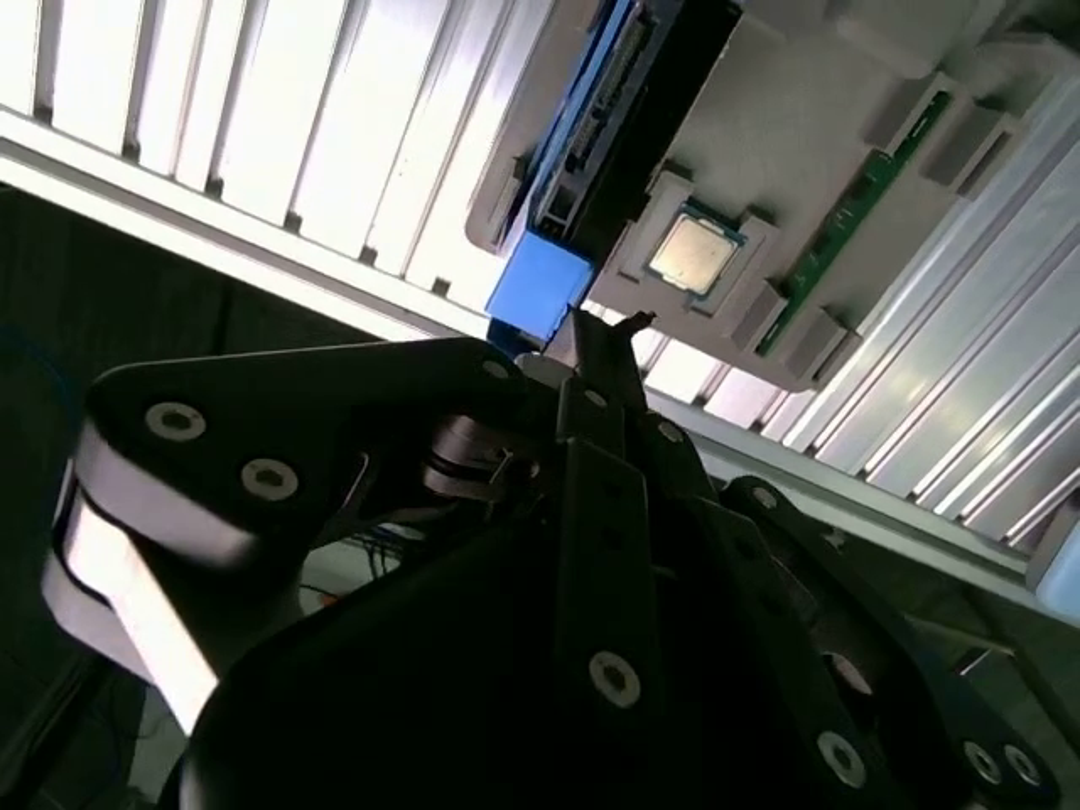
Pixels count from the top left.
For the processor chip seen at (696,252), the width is 3.2 cm.
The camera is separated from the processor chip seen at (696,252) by 31.7 cm.
